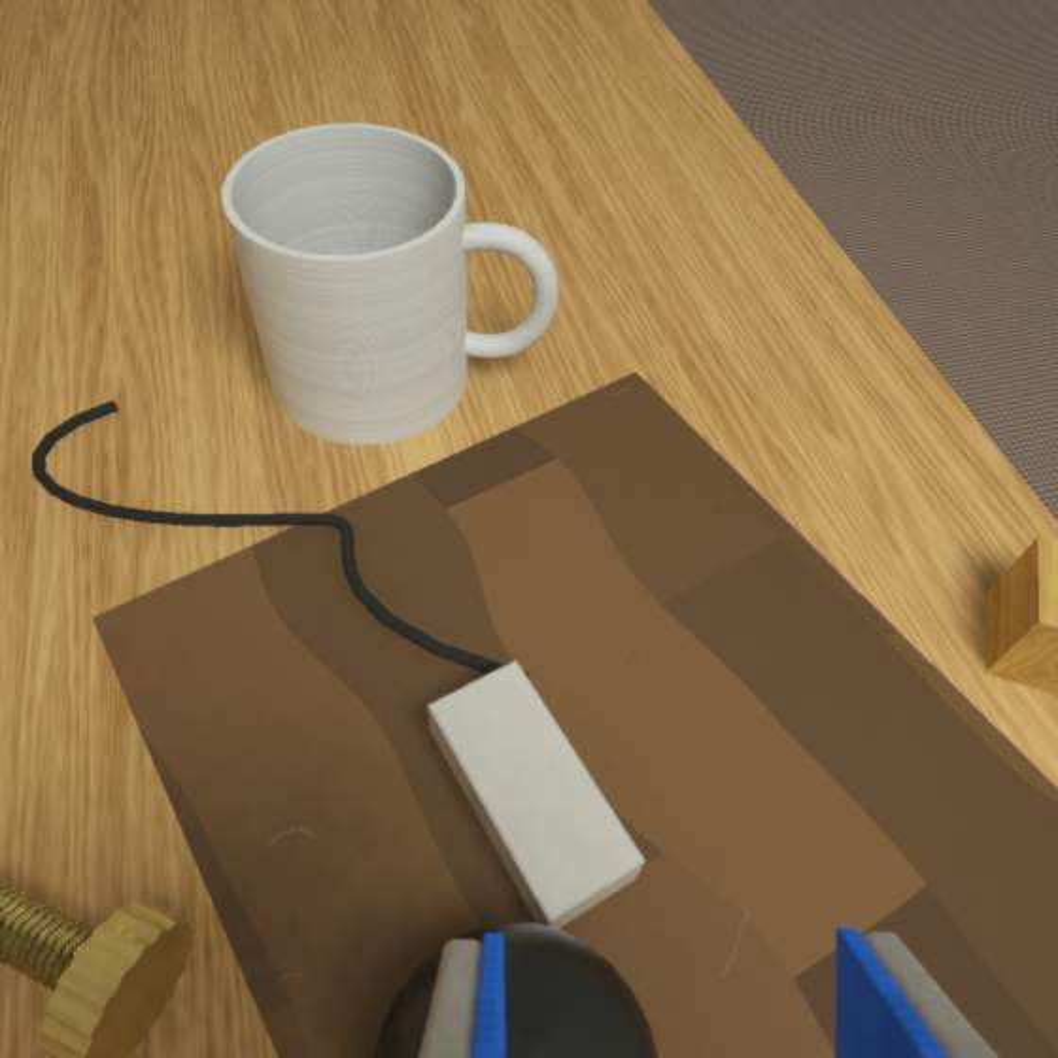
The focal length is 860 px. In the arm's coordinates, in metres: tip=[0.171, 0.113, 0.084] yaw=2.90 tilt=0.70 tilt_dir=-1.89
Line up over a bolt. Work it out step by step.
Bolt: pixel (101, 975)
Spot straight below the gripper: below the image
Error right in the image ≈ -0.109 m
Error up in the image ≈ 0.024 m
Image right, in the arm's axes = (cos(yaw), sin(yaw)) = (cos(2.90), sin(2.90)) = (-0.971, 0.239)
Image up, in the arm's axes = (-sin(yaw), cos(yaw)) = (-0.239, -0.971)
Move = error right × image right + error up × image up = -0.109 × (-0.971, 0.239) + 0.024 × (-0.239, -0.971) = (0.100, -0.049) m
New position = tip + move = (0.171, 0.113) + (0.100, -0.049) = (0.271, 0.064) m
Length of the move = √(0.100² + (-0.049)²) = 0.111 m
Lined up already (within 0.02 m)? 0.111 ≥ 0.02, so no
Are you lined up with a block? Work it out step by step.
Block: pixel (533, 796)
Spot straight below the gripper: below the image
Error right in the image ≈ -0.004 m
Error up in the image ≈ 0.072 m
Image right, in the arm's axes = (cos(yaw), sin(yaw)) = (cos(2.90), sin(2.90)) = (-0.971, 0.239)
Image up, in the arm's axes = (-sin(yaw), cos(yaw)) = (-0.239, -0.971)
Move = error right × image right + error up × image up = -0.004 × (-0.971, 0.239) + 0.072 × (-0.239, -0.971) = (-0.013, -0.071) m
New position = tip + move = (0.171, 0.113) + (-0.013, -0.071) = (0.158, 0.042) m
Length of the move = √((-0.013)² + (-0.071)²) = 0.072 m
Lined up (within 0.02 m)? 0.072 ≥ 0.02, so no
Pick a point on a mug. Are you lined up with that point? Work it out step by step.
Mug: pixel (376, 310)
Spot straight below the gripper: below the image
Error right in the image ≈ -0.059 m
Error up in the image ≈ 0.227 m
Image right, in the arm's axes = (cos(yaw), sin(yaw)) = (cos(2.90), sin(2.90)) = (-0.971, 0.239)
Image up, in the arm's axes = (-sin(yaw), cos(yaw)) = (-0.239, -0.971)
Move = error right × image right + error up × image up = -0.059 × (-0.971, 0.239) + 0.227 × (-0.239, -0.971) = (0.003, -0.235) m
New position = tip + move = (0.171, 0.113) + (0.003, -0.235) = (0.174, -0.122) m
Length of the move = √(0.003² + (-0.235)²) = 0.235 m
Lined up (within 0.02 m)? 0.235 ≥ 0.02, so no
